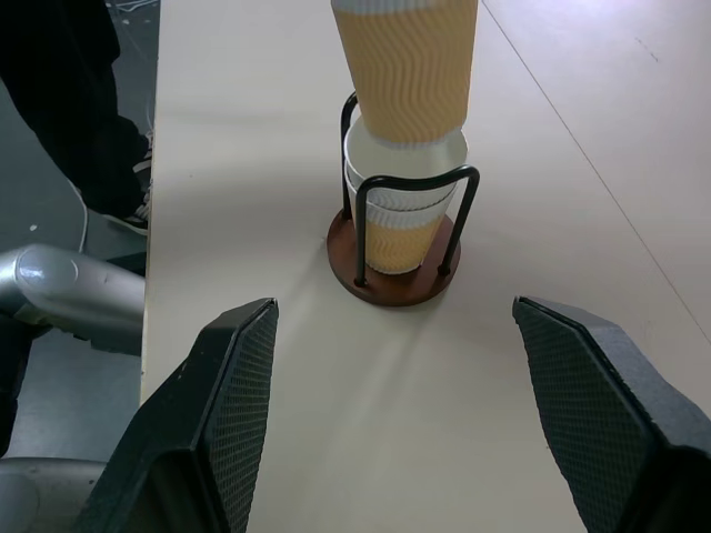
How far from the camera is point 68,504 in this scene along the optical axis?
0.446 m

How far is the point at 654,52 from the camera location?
50.5 centimetres

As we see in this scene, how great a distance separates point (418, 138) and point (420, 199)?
0.043m

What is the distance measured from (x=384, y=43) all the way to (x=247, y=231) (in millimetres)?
236

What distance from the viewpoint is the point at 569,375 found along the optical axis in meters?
0.079

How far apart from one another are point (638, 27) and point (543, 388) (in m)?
0.626

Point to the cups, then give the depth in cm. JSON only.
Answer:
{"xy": [403, 207], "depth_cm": 25.2}

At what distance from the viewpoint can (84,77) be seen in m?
0.913

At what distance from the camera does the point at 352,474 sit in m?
0.277

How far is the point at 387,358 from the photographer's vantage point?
1.039 ft

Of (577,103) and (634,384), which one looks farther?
(577,103)

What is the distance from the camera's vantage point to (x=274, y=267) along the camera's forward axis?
1.160ft

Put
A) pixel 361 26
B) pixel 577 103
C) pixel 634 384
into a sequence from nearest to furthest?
pixel 634 384
pixel 361 26
pixel 577 103

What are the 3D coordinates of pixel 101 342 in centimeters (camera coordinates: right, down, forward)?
(-30.1, 9.4, 52.6)

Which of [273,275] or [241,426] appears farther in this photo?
[273,275]

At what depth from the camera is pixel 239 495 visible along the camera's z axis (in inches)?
2.78

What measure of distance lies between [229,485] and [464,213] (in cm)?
23.9

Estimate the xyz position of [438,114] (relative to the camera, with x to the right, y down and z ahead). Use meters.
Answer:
(0.040, -0.068, 0.197)
